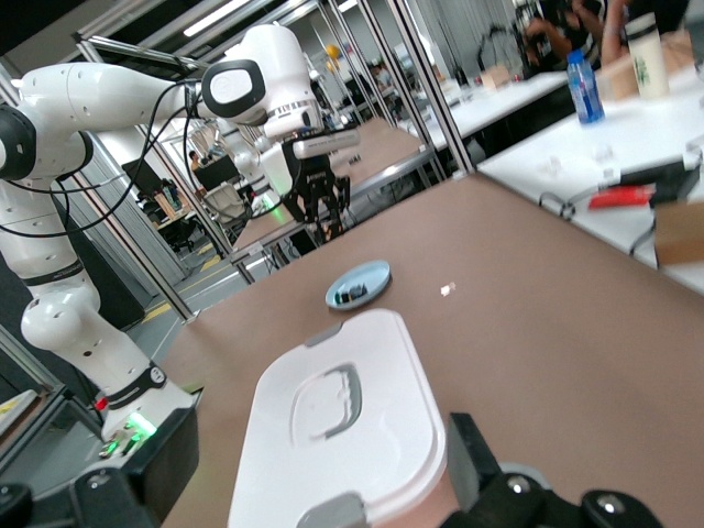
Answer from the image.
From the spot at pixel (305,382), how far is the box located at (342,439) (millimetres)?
The distance from the spot at pixel (305,382) to the box located at (342,439) is 137 millimetres.
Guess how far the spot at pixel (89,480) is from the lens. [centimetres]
From the viewpoint of this photo, the spot at pixel (89,480) is 10.6 centimetres away.
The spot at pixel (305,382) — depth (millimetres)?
The estimated depth of the spot at pixel (305,382) from the camera is 562 millimetres.
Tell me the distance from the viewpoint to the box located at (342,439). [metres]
The depth of the box located at (342,439) is 0.439 metres.
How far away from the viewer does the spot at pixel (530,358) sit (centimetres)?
The camera is separated from the spot at pixel (530,358) by 62.0 centimetres.
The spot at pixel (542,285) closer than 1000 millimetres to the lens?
yes
